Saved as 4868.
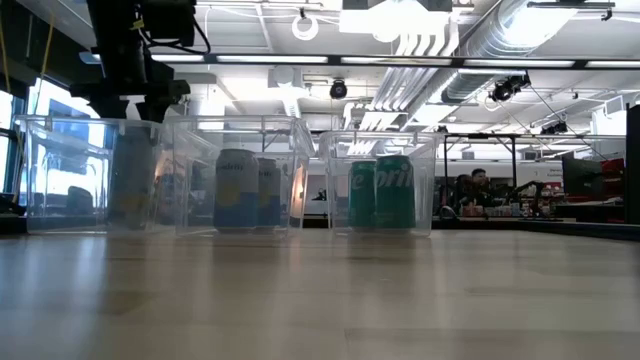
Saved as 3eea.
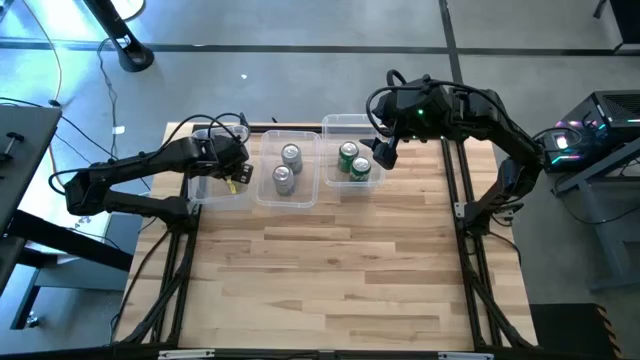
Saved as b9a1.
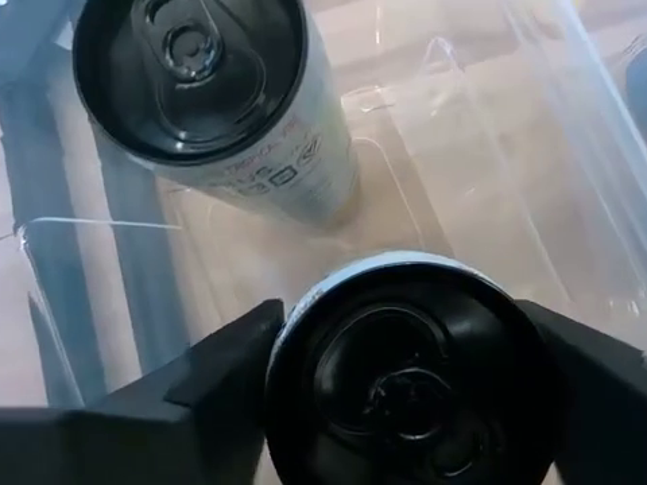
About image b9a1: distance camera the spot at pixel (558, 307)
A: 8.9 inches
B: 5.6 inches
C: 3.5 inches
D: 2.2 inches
A
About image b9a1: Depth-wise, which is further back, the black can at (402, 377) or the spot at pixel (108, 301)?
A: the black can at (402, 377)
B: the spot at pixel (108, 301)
B
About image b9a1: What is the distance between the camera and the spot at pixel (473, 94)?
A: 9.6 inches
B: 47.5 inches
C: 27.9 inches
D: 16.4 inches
A
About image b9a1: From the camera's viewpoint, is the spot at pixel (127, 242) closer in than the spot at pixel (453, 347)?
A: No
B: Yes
A
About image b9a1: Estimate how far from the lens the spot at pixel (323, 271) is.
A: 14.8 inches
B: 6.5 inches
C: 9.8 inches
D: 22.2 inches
C
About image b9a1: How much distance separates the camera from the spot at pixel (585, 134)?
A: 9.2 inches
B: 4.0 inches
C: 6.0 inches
A
